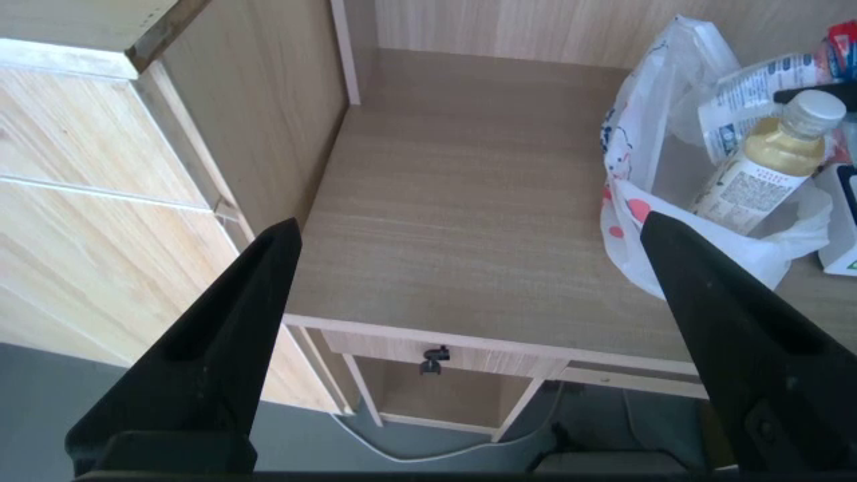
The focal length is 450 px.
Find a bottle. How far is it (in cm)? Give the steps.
Location: (778, 158)
Edges: (746, 138), (798, 184)
Span in pixels = sqrt((798 - 746)**2 + (184 - 138)**2) = 69 px
Actual span ~ 6.0 cm
Distance = focal length * actual span / span in pixels = 450 * 6.0 / 69 = 39.1 cm
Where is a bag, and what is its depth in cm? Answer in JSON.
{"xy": [659, 168], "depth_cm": 54.8}
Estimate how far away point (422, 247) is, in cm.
48.4
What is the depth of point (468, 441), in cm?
102.6
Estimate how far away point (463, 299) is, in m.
0.450
